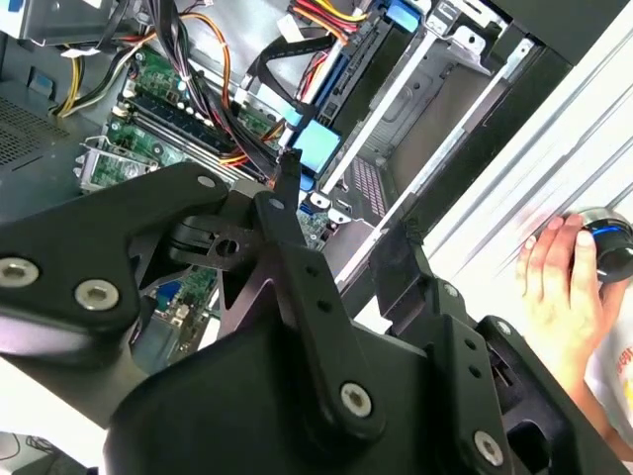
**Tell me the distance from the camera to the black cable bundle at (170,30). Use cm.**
26.7 centimeters

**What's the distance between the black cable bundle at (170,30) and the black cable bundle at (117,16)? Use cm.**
3.7 centimeters

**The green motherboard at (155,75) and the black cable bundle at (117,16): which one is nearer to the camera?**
the black cable bundle

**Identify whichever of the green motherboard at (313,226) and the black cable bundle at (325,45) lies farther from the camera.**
the green motherboard

